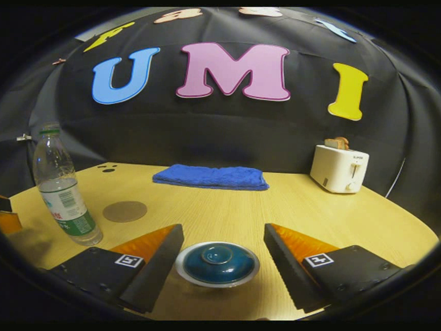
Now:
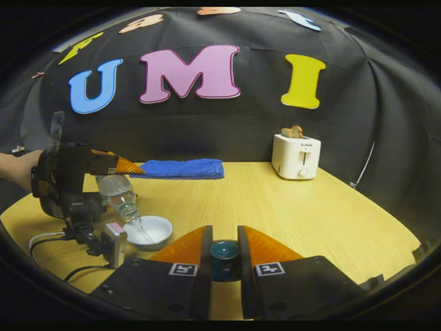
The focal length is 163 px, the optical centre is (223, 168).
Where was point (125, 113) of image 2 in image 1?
[156, 107]
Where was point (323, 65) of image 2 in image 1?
[366, 77]
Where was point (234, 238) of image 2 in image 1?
hidden
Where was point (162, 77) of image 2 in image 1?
[206, 70]
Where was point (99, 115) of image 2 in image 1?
[124, 107]
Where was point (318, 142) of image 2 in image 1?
[366, 155]
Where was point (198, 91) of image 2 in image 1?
[245, 90]
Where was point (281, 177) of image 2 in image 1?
[327, 190]
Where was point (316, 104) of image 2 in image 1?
[359, 116]
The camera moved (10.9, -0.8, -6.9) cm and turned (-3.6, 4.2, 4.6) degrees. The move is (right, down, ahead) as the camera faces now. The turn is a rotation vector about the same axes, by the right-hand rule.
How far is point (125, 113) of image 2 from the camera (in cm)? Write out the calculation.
In image 1: (156, 107)
Lens distortion: too large to triangulate
Depth ≈ 59.3 cm
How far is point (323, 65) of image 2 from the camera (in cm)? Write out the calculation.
In image 1: (366, 77)
Lens distortion: too large to triangulate
Depth ≈ 46.7 cm
